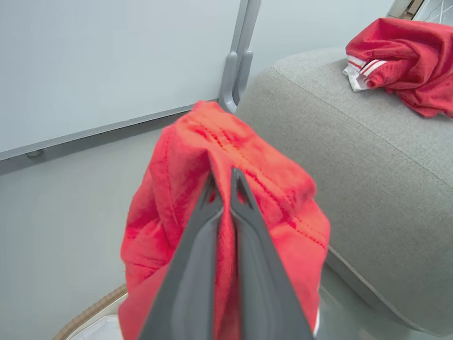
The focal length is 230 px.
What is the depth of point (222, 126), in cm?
11.0
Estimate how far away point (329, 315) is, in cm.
46.0
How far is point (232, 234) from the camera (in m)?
0.08
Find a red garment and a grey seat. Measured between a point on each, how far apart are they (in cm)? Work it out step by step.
Red garment: pixel (432, 71), depth ≈ 32.5 cm
Grey seat: pixel (417, 178), depth ≈ 31.4 cm
Difference in the image plane ≈ 15.9 cm
Depth difference = 32.5 - 31.4 = 1.1 cm
Straight-line distance = sqrt(difference in the image plane^2 + depth difference^2) = sqrt(15.9^2 + 1.1^2) = 15.9 cm
